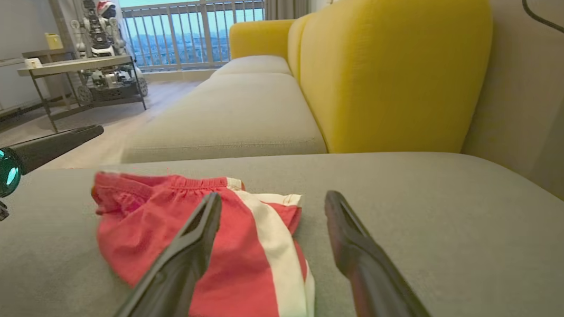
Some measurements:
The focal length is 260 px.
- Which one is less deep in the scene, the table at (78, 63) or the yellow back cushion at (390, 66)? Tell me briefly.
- The yellow back cushion, it seems.
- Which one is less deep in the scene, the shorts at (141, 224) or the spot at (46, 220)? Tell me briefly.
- The shorts at (141, 224), it seems.
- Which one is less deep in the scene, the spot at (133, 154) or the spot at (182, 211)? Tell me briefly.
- The spot at (182, 211), it seems.
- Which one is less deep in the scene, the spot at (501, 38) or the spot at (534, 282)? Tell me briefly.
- The spot at (534, 282), it seems.
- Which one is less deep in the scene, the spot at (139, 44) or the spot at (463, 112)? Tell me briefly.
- The spot at (463, 112), it seems.
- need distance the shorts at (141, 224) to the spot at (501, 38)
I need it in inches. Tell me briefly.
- Roughly 28.2 inches.
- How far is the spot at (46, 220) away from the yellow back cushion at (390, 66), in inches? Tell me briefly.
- Best guess: 25.5 inches.
